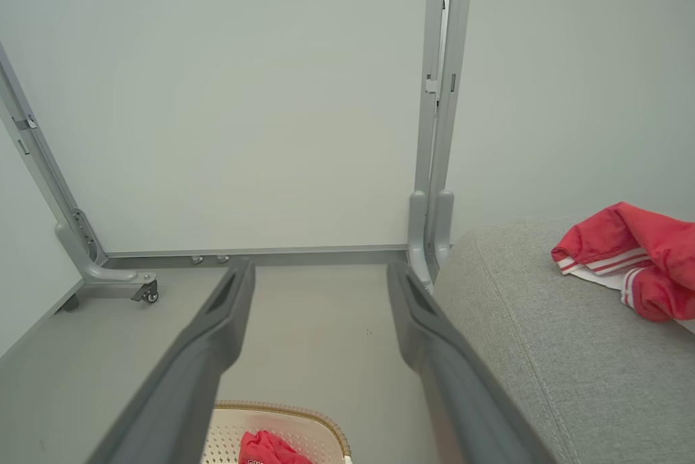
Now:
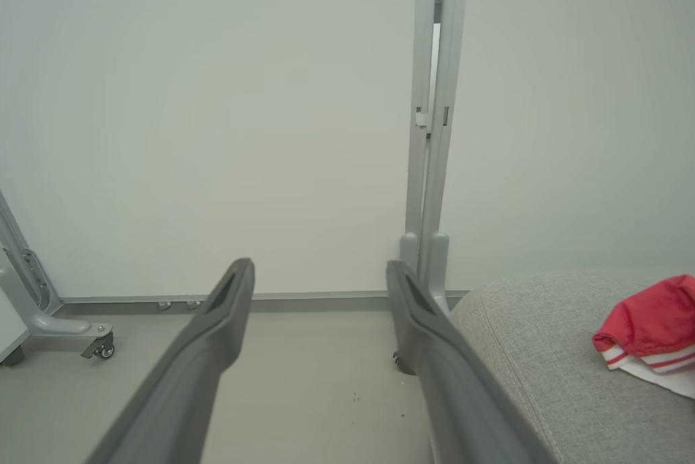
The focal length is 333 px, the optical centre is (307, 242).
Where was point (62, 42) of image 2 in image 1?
[108, 18]
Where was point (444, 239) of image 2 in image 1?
[450, 196]
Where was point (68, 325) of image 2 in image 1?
[118, 274]
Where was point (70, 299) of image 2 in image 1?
[114, 254]
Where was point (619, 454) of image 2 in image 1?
[560, 324]
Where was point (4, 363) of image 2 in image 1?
[63, 308]
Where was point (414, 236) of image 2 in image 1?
[422, 194]
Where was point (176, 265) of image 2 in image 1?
[208, 222]
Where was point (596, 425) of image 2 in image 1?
[547, 309]
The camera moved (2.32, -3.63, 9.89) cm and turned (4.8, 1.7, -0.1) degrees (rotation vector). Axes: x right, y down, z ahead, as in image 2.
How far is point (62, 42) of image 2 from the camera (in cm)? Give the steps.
Match in image 1: (108, 18)
Lens distortion: too large to triangulate
Estimated depth ≈ 60.7 cm
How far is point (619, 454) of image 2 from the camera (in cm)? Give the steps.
Match in image 1: (560, 324)
Lens distortion: too large to triangulate
Estimated depth ≈ 20.9 cm
